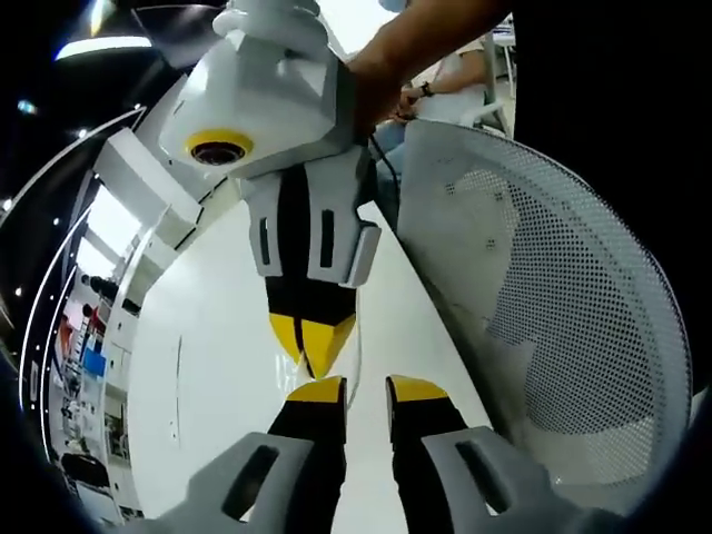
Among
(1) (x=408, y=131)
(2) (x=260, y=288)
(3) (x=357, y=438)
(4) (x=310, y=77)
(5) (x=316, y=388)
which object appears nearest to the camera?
(4) (x=310, y=77)

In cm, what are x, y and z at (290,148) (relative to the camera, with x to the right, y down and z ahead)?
(-3.0, -4.9, 8.6)

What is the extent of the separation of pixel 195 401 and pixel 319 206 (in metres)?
0.484

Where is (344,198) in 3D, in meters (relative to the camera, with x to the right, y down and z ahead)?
(-0.008, -0.031, 0.103)

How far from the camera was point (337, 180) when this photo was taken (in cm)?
10.2

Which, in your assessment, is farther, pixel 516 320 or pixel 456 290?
pixel 456 290

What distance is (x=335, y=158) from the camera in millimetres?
100

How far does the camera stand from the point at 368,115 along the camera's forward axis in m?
0.108

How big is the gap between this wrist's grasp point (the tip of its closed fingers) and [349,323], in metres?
0.020

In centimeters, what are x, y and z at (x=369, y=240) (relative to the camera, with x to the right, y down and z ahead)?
(0.4, -1.2, 11.1)

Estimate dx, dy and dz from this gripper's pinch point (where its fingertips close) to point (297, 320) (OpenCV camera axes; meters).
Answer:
(-0.035, -0.020, 0.005)

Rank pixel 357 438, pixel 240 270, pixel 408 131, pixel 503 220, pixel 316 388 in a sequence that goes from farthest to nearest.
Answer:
pixel 240 270 > pixel 408 131 > pixel 357 438 > pixel 503 220 > pixel 316 388

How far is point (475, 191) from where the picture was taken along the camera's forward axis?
0.640 feet

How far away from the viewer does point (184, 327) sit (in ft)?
1.552

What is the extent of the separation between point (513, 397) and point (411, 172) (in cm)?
28.0

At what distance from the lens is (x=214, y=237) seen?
2.187ft

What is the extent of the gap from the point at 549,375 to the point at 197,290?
0.730 metres

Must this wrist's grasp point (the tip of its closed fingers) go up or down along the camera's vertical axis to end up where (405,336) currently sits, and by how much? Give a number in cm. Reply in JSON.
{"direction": "down", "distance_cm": 2.8}

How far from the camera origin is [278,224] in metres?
0.123

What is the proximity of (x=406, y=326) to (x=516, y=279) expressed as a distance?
5.30 inches

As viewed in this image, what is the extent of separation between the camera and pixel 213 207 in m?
3.326

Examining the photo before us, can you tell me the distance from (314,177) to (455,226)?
6.98 inches

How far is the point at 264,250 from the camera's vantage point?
131mm

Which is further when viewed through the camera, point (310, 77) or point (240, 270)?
point (240, 270)

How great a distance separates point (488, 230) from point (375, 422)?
0.741ft

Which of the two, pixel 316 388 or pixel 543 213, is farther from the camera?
pixel 543 213

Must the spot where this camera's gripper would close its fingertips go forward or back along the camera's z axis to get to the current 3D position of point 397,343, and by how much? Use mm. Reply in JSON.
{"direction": "forward", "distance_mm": 131}
